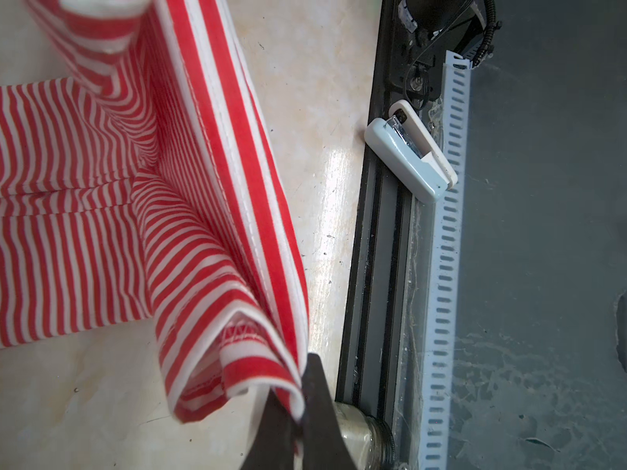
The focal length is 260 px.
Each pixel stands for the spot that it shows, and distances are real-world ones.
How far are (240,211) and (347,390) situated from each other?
256 mm

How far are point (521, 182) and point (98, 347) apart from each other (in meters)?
0.503

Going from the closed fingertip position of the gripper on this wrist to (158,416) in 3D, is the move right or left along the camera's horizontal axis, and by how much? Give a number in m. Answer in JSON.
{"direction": "left", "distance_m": 0.127}

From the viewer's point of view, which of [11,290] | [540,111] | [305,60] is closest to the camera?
[11,290]

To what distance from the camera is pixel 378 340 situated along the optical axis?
0.952 feet

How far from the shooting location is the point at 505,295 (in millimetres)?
342

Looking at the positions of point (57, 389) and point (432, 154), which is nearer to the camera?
point (57, 389)

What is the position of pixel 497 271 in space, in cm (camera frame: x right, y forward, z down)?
(22.3, 34.1, 4.1)

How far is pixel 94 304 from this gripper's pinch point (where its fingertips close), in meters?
0.208

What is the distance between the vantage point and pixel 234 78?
0.077 meters

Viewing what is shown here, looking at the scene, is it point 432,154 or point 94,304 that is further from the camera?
point 432,154

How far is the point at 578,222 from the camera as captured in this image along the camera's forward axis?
1.278 ft

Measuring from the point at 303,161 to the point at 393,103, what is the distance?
132 mm

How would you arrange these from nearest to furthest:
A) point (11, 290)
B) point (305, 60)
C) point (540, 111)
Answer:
point (11, 290) < point (305, 60) < point (540, 111)

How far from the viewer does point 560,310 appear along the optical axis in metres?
0.367

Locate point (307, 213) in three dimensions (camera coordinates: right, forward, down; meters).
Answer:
(-0.007, 0.277, -0.021)

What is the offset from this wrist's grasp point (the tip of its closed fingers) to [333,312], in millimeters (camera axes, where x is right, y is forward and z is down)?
(28, 183, 26)

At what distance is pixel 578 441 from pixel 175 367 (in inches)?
19.90

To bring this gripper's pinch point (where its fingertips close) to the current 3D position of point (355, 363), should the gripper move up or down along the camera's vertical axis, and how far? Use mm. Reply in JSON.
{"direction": "down", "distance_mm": 77}

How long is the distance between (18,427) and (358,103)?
1.366ft

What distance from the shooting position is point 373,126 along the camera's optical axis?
27.8 centimetres

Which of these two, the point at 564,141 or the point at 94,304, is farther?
the point at 564,141

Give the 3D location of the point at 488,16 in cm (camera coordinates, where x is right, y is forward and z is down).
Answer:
(21.8, 34.2, -25.8)

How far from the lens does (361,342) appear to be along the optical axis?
285mm

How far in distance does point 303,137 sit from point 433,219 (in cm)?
17.4

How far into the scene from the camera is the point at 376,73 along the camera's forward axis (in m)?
0.313

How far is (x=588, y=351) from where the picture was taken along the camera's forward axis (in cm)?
37.7
